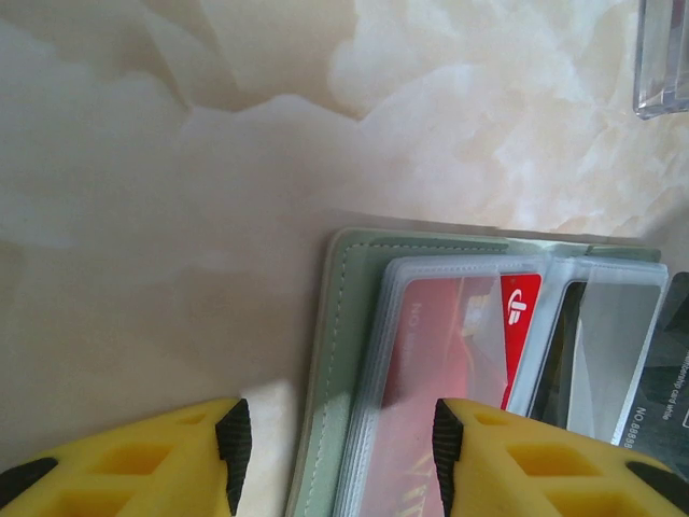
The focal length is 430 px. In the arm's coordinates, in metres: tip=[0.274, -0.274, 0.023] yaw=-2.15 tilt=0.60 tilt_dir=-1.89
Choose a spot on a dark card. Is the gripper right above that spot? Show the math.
Dark card: pixel (674, 388)
Where the gripper would land: (319, 395)
Gap right in the image ≈ 0.153 m
Gap up in the image ≈ -0.040 m
Image right, in the arm's axes = (cos(yaw), sin(yaw)) = (cos(-2.15), sin(-2.15)) = (-0.547, -0.837)
Image up, in the arm's axes = (-sin(yaw), cos(yaw)) = (0.837, -0.547)
Move = gap right * image right + gap up * image up = 0.153 * (-0.547, -0.837) + (-0.040) * (0.837, -0.547) = (-0.117, -0.106) m
Goal = tip + move = (0.274, -0.274) + (-0.117, -0.106) = (0.157, -0.380) m
Distance to move = sqrt((-0.117)^2 + (-0.106)^2) = 0.158 m
Lined up (within 0.02 m)? 0.158 >= 0.02, so no
